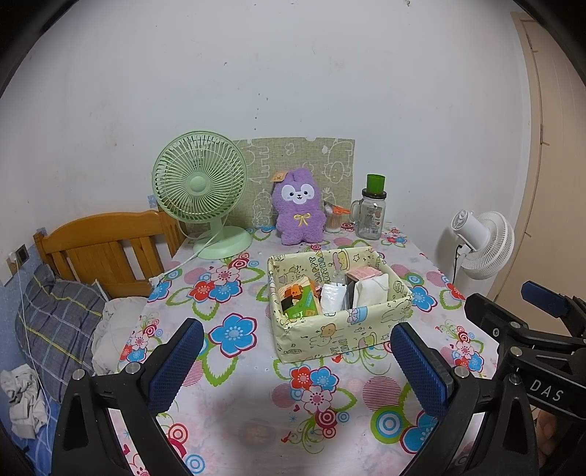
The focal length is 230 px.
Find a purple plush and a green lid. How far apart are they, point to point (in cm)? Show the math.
Purple plush: pixel (296, 197), depth ≈ 59.7 cm
Green lid: pixel (375, 182), depth ≈ 56.3 cm
Gap in the image plane ≈ 22.0 cm
Depth gap = 59.7 - 56.3 = 3.4 cm
Distance = √(gap in the image plane² + depth gap²) = √(22.0² + 3.4²) = 22.3 cm
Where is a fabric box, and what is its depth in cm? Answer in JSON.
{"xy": [342, 331], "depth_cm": 27.5}
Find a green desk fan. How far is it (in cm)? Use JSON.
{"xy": [200, 171], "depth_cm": 40.7}
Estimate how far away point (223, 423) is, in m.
0.220
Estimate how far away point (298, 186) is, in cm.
60.8
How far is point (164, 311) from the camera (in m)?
0.391
